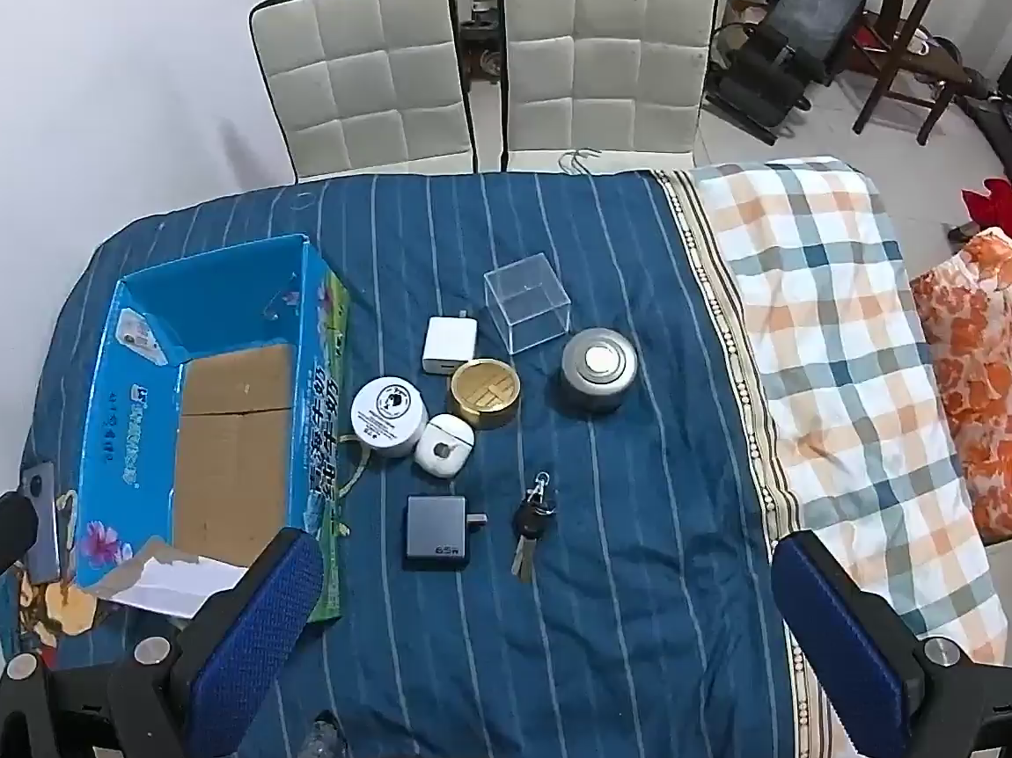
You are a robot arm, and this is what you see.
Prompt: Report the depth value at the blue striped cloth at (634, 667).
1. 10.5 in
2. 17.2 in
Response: 2.

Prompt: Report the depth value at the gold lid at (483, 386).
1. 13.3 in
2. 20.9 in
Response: 2.

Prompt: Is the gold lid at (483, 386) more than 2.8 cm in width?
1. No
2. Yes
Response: 2.

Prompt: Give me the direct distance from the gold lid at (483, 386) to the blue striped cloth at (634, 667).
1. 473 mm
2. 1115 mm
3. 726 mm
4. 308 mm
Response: 4.

